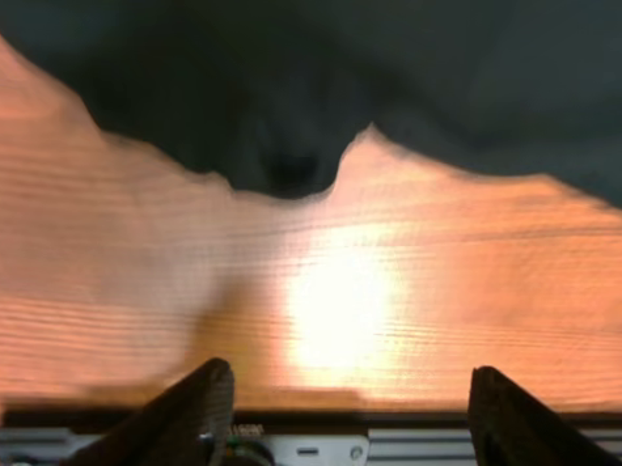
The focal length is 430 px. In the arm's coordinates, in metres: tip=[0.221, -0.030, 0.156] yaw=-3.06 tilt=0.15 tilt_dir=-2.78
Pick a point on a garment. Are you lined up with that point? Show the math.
Garment: at (597, 90)
Going straight down, the gripper lands at: (312, 176)
Offset right in the picture: about 0.163 m
Offset up in the picture: about 0.048 m
Picture right, in the arm's axes = (cos(yaw), sin(yaw)) = (cos(-3.06), sin(-3.06)) = (-0.997, -0.082)
Picture up, in the arm's axes = (-sin(yaw), cos(yaw)) = (0.082, -0.997)
Move = offset right * picture right + offset up * picture up = 0.163 * (-0.997, -0.082) + 0.048 * (0.082, -0.997) = (-0.159, -0.061) m
Goal = tip + move = (0.221, -0.030) + (-0.159, -0.061) = (0.062, -0.091) m
Distance to move = sqrt((-0.159)^2 + (-0.061)^2) = 0.170 m
Lined up (within 0.02 m)? 0.170 >= 0.02, so no
